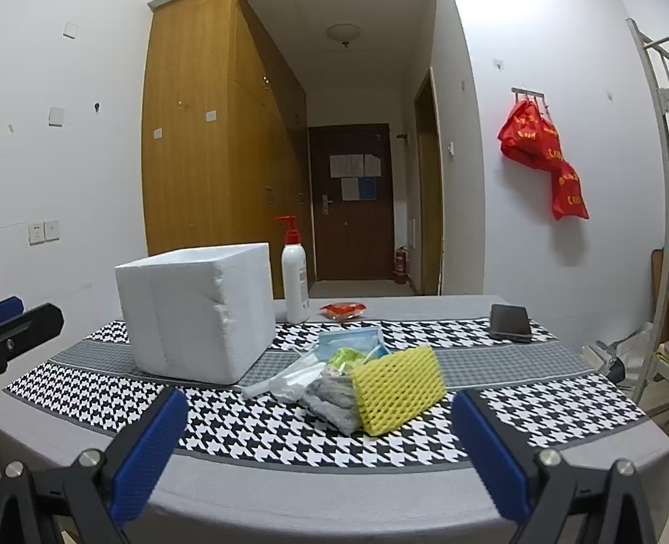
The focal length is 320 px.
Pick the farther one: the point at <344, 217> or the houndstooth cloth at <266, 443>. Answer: The point at <344, 217>
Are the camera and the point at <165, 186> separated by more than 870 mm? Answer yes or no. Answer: Yes
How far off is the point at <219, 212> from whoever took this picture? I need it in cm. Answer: 160.2 cm
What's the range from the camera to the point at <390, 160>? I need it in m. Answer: 3.875 m
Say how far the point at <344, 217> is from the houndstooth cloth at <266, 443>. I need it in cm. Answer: 391.4 cm
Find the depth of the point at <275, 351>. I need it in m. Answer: 0.475 m
